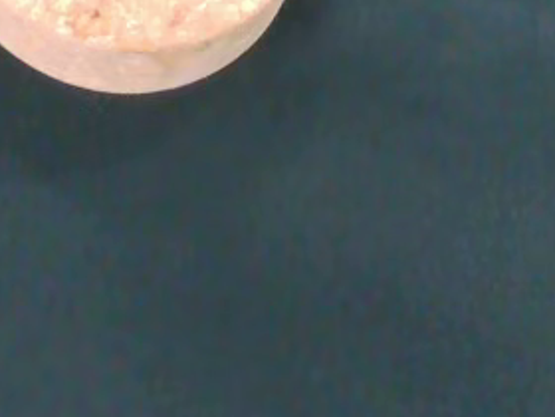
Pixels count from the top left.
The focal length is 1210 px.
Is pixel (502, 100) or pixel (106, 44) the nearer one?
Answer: Pixel (106, 44)
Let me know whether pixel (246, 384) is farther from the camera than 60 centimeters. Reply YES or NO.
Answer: NO
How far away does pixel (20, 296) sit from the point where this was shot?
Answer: 25.1 centimeters
